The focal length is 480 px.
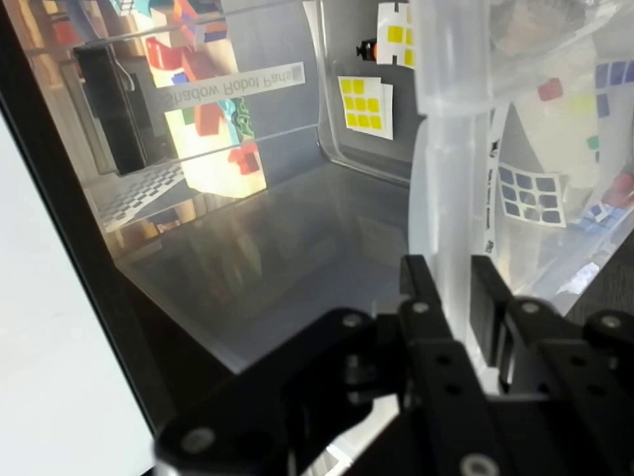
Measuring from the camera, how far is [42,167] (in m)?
0.248

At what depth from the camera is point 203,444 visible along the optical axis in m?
0.083

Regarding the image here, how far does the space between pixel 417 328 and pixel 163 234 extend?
1.296 ft

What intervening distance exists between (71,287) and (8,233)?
42 millimetres

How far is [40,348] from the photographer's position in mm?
270

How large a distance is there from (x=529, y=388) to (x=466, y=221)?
65mm

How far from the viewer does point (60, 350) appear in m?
0.277

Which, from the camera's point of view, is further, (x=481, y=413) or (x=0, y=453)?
(x=0, y=453)

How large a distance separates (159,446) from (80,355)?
0.230m

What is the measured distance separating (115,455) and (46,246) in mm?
142

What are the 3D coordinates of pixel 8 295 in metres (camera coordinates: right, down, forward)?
(-0.152, 0.028, 0.254)

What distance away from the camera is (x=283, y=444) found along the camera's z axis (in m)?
0.086

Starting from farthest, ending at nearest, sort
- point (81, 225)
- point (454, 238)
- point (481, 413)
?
point (81, 225) → point (454, 238) → point (481, 413)

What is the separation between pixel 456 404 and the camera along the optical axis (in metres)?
0.083

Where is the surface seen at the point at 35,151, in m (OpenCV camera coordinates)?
(-0.134, -0.041, 0.245)

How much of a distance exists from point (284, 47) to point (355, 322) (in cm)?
43.4

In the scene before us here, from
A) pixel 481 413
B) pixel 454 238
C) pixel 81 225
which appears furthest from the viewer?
pixel 81 225

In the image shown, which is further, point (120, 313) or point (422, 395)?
point (120, 313)

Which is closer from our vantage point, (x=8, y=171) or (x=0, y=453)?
(x=8, y=171)

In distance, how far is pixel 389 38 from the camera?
44.2cm

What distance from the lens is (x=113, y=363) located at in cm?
29.7

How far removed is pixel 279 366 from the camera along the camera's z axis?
4.03 inches

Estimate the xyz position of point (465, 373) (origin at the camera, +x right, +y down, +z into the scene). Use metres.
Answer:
(0.029, 0.026, 0.092)
